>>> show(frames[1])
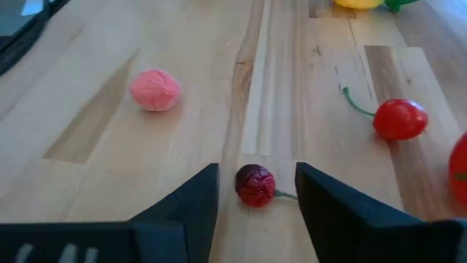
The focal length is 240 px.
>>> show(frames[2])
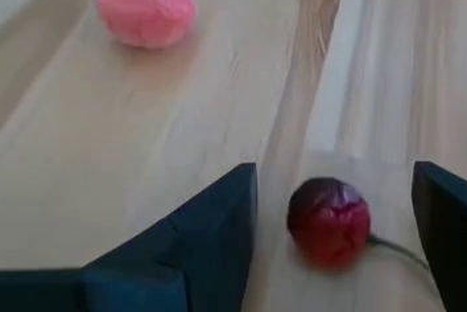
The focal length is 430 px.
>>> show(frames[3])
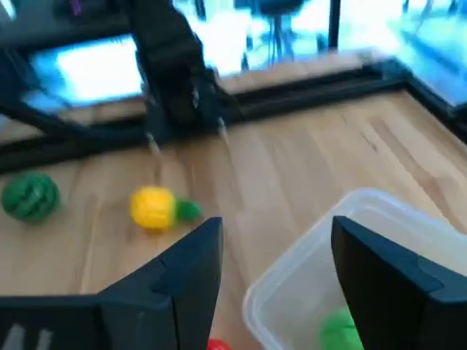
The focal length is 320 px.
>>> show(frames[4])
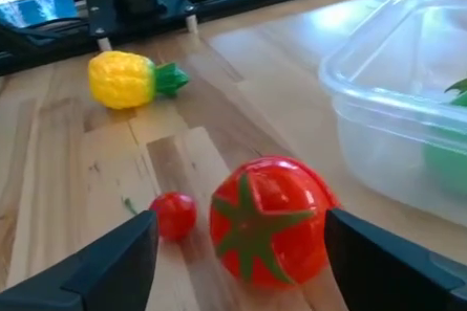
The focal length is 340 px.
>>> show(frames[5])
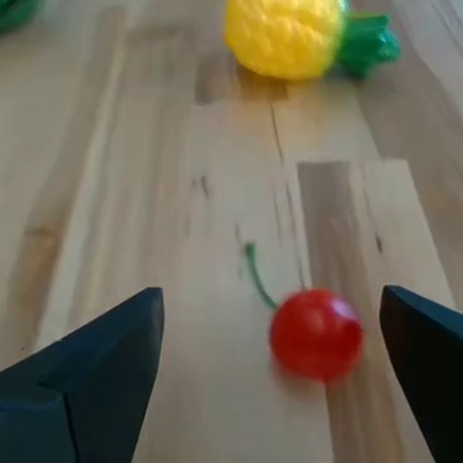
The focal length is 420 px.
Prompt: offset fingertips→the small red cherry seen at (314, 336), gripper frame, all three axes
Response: Head 0.011 metres right, 0.010 metres down and 0.001 metres back.

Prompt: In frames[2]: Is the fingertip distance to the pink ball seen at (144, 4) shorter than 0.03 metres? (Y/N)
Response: N.

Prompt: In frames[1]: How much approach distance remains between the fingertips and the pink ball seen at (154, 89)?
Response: I'd say 0.052 metres.

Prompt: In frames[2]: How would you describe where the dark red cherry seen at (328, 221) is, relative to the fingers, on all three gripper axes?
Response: Estimate: 0.003 metres left, 0.006 metres down and 0.010 metres back.

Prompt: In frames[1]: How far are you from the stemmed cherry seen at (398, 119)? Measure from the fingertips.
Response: The stemmed cherry seen at (398, 119) is 0.084 metres away.

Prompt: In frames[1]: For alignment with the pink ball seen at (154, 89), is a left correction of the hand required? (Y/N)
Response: Y.

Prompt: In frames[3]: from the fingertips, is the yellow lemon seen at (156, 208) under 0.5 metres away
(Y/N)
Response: Y.

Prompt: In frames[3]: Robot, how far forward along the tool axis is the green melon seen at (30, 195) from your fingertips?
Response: Roughly 0.235 metres.

